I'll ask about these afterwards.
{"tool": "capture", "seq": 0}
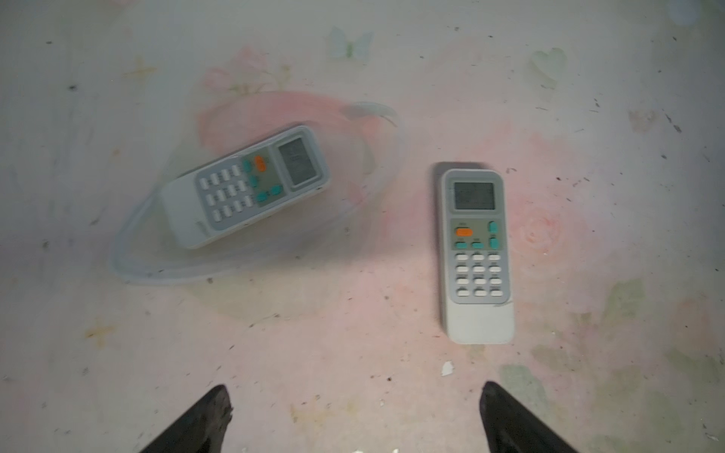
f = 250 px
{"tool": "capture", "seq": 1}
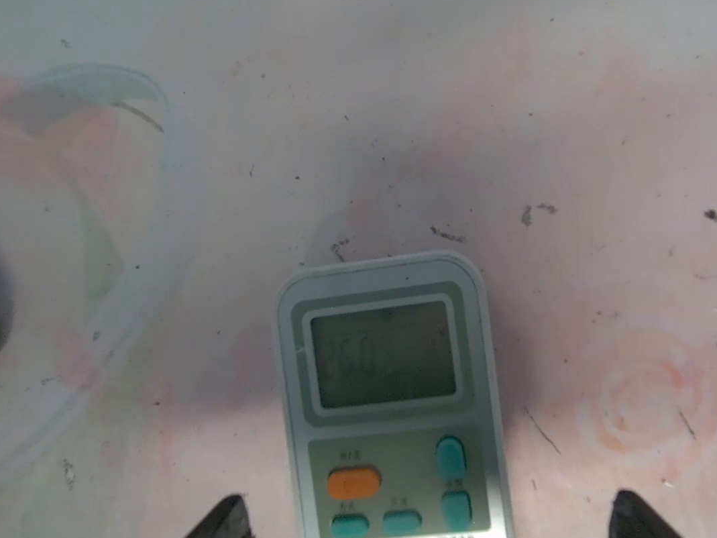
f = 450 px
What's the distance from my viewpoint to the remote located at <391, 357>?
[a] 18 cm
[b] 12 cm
b
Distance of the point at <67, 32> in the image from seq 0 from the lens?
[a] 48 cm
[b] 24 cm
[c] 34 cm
b
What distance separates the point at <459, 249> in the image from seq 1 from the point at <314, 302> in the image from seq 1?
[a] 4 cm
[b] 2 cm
a
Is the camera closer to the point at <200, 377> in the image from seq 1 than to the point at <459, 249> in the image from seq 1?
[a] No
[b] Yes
a
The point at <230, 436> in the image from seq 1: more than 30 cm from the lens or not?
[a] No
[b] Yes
a
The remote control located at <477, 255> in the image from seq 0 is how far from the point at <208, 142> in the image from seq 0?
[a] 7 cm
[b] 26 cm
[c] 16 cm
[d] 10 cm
b
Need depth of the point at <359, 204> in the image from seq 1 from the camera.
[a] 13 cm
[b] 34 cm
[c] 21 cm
a
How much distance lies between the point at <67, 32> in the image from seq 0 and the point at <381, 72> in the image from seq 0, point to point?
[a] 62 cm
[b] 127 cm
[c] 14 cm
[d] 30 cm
d
